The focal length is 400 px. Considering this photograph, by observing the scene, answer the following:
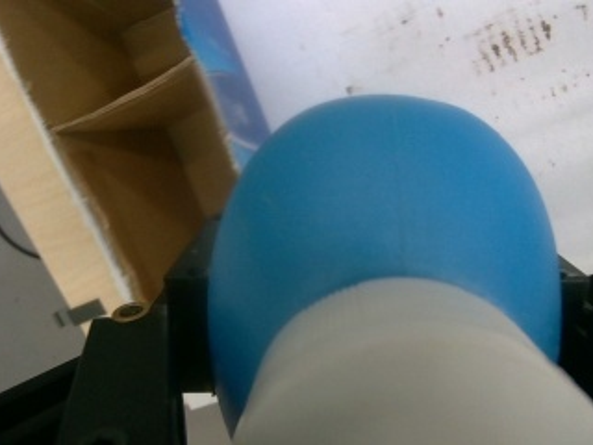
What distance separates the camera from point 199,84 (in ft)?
0.903

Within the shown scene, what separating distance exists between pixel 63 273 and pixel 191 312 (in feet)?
1.465

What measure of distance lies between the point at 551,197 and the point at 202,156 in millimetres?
339

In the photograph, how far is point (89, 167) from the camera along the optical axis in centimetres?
26.2

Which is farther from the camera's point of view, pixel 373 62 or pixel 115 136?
pixel 373 62

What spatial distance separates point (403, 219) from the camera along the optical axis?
76 mm

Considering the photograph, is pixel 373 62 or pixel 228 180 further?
pixel 228 180

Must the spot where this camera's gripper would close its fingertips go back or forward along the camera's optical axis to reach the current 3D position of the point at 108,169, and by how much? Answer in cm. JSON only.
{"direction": "forward", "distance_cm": 17.1}

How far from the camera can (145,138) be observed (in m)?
0.348

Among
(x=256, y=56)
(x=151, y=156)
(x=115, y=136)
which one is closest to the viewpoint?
(x=115, y=136)

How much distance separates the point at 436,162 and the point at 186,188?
0.337 meters

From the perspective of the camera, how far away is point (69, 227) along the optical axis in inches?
17.82

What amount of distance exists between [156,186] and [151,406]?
0.969ft

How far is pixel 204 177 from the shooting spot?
0.400 m

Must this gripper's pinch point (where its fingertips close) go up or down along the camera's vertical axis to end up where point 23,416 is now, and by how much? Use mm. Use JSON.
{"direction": "down", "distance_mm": 35}

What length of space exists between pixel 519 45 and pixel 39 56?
377mm

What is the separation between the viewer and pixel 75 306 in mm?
478

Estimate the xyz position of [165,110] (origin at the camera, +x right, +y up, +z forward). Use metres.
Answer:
(-0.099, 0.085, 0.312)

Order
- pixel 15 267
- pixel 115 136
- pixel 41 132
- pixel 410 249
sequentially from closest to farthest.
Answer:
pixel 410 249 → pixel 115 136 → pixel 41 132 → pixel 15 267

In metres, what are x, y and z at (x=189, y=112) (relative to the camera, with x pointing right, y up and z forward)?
(-0.097, 0.101, 0.374)

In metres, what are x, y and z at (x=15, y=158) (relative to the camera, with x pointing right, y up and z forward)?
(-0.300, 0.068, 0.443)

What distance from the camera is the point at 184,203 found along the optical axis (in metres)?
0.376

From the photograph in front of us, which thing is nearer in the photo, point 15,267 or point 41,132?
point 41,132

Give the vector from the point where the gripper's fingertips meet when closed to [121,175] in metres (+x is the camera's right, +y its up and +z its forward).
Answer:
(-0.141, 0.036, 0.184)

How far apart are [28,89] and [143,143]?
108 mm

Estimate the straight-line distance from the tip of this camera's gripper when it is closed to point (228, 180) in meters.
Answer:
0.300

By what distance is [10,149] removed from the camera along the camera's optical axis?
44.2 centimetres
